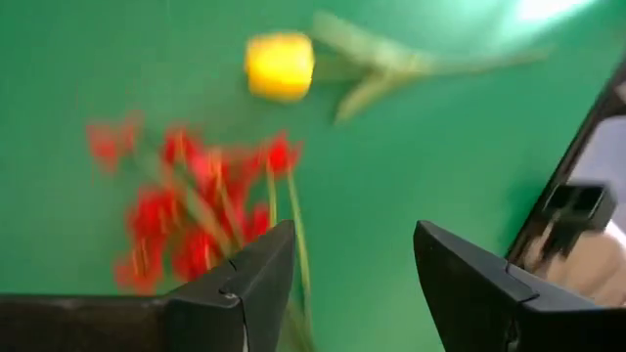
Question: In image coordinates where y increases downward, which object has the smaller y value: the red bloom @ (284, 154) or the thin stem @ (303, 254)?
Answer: the red bloom

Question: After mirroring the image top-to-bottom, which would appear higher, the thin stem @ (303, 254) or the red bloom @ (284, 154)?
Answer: the thin stem

